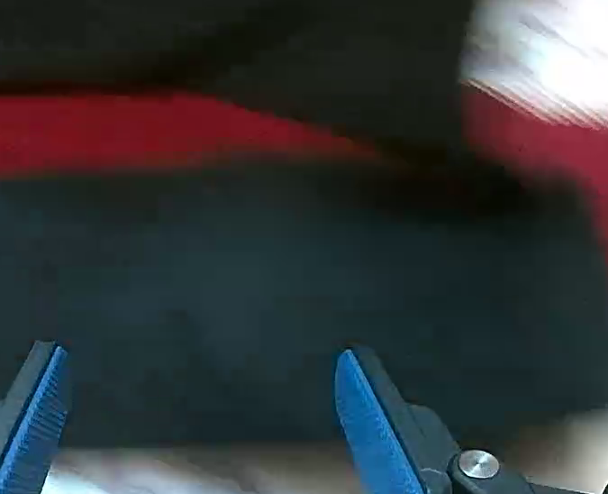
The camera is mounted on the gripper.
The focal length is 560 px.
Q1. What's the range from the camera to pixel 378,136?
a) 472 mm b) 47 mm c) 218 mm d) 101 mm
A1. c

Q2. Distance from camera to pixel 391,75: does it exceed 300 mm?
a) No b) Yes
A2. a

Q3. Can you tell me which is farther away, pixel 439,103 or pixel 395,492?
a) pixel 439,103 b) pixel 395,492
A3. a

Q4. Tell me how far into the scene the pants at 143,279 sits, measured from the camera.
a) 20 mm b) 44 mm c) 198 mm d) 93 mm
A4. c

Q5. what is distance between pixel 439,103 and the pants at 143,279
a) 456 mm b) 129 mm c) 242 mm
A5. b

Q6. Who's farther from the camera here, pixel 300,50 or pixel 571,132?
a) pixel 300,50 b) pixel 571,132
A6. b

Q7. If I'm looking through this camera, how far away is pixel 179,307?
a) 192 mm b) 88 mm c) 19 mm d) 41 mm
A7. a

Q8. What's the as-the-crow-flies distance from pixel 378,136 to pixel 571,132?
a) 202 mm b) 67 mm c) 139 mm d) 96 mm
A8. d

